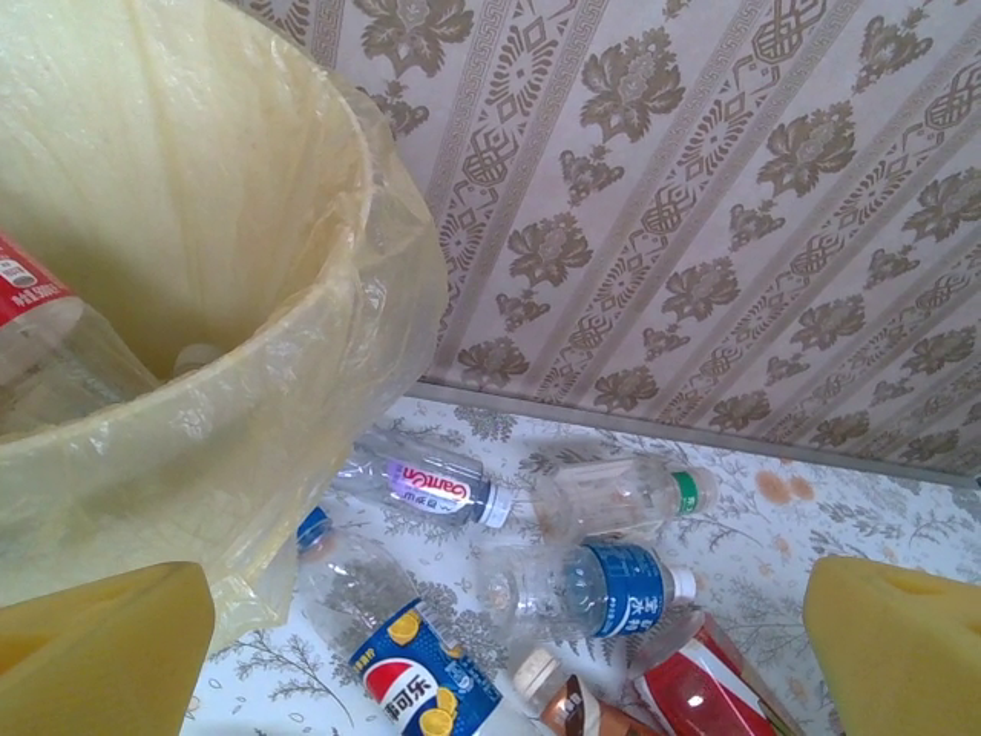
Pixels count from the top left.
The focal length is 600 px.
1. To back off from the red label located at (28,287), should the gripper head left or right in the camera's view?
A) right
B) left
A)
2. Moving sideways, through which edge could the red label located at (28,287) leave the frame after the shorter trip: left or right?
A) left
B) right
A)
